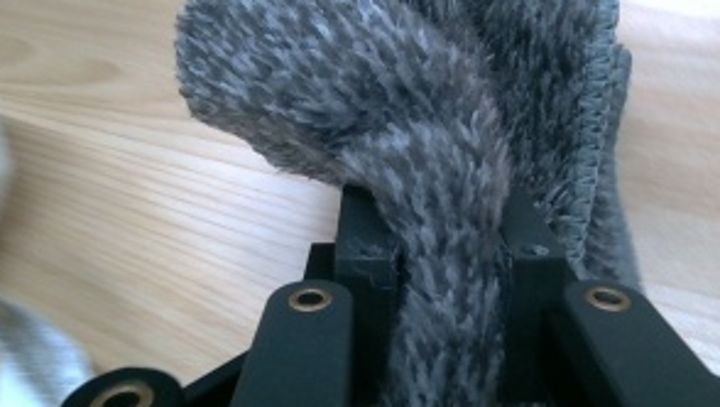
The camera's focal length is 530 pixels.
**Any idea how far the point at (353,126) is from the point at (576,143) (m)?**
Somewhere around 0.048 m.

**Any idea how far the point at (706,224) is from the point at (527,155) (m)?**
Somewhere around 0.061 m.

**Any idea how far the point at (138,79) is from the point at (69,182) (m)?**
Somewhere around 0.045 m.

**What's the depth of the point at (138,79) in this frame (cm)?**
About 20.2 cm.

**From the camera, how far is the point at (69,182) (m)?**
0.188 m or so.

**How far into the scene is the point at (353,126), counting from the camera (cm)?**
It's roughly 8.2 cm from the lens.

